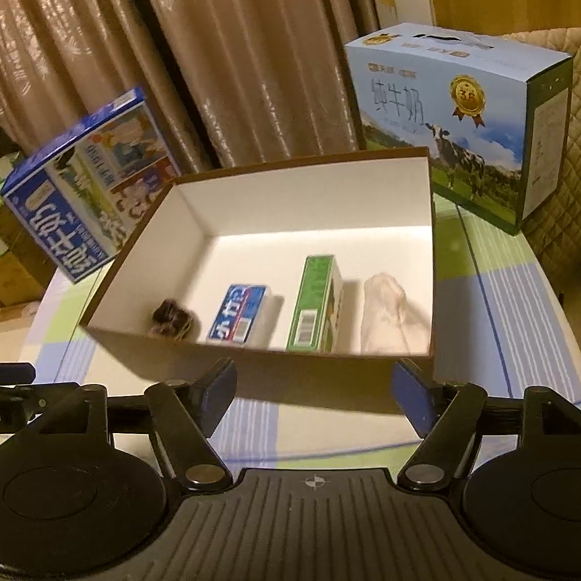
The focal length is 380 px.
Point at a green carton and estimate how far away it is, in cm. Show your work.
Location: (316, 303)
Opposite edges: (296, 300), (339, 309)
Size in pixels = √((339 − 296)² + (309 − 300)²) = 44 px
Actual size ≈ 4.5 cm
Depth = focal length × actual size / size in pixels = 380 × 4.5 / 44 = 38.9 cm
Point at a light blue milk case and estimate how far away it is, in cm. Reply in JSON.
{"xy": [461, 115], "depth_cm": 36.7}
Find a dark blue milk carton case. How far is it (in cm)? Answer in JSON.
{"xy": [90, 190], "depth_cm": 50.3}
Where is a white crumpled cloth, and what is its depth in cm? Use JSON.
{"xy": [386, 313], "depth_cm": 32.5}
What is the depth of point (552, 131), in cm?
34.1
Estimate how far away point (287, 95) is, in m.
1.368
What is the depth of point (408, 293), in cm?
40.5
